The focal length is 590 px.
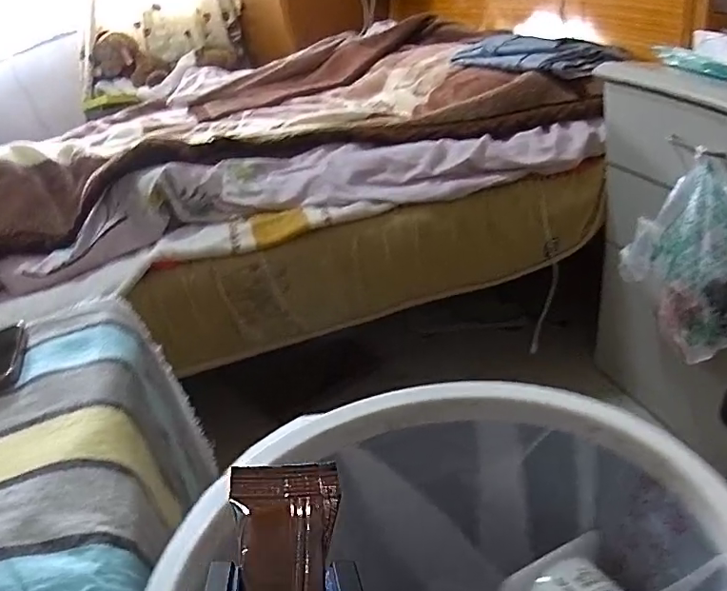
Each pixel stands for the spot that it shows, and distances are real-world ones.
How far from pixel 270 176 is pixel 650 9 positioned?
90.8 centimetres

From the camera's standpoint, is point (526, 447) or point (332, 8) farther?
point (332, 8)

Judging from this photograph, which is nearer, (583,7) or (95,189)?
(95,189)

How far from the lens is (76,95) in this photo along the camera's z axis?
2469 mm

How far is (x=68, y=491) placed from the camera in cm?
23.9

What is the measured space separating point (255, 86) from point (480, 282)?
103.6 cm

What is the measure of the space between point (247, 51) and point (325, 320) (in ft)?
7.316

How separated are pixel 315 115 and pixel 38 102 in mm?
2008

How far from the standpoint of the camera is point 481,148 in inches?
35.43

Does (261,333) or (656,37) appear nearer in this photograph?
(261,333)

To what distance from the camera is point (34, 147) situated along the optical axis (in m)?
0.966

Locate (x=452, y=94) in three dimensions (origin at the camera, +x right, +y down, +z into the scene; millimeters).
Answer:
(179, -394, 1088)

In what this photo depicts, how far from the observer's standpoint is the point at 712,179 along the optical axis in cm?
67.3

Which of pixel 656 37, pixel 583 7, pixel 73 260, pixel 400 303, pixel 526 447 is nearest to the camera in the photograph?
pixel 526 447

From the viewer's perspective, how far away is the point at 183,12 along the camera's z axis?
2.508 meters

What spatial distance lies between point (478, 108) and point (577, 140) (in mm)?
170

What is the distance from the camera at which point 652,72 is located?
785 millimetres

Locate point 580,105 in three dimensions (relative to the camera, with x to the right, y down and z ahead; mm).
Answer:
(377, -343, 934)

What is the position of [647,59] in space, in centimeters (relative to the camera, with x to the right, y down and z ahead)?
(62.3, -54.4, 110.4)

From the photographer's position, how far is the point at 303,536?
116 mm

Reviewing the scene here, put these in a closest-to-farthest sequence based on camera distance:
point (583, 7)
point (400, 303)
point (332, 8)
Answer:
point (400, 303) < point (583, 7) < point (332, 8)

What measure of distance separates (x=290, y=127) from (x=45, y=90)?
1985 mm

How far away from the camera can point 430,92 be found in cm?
114.2
